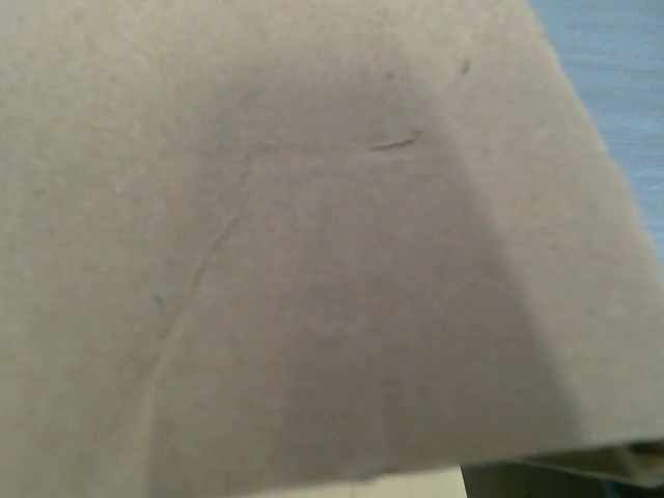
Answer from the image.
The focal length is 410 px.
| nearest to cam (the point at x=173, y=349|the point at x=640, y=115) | point at x=173, y=349 |
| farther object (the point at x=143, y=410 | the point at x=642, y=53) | point at x=642, y=53 |
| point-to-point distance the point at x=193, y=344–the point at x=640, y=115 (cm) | 36 |
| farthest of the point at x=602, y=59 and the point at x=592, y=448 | point at x=602, y=59 |
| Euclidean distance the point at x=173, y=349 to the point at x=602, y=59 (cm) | 36 |
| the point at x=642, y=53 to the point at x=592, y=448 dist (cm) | 37 |
